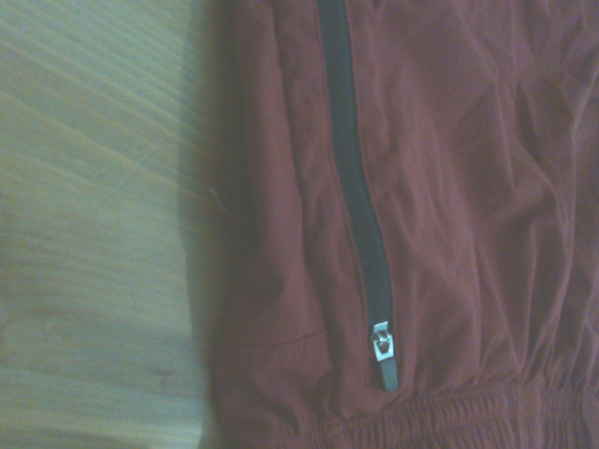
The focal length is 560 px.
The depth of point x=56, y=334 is 5.3 in.
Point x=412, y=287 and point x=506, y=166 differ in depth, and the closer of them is point x=412, y=287.
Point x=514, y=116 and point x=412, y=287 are 4.8 in apart.
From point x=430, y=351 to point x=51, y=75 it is 5.5 in.
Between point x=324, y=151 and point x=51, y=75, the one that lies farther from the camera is point x=324, y=151.
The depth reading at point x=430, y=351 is 7.5 in.
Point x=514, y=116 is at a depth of 10.1 in.
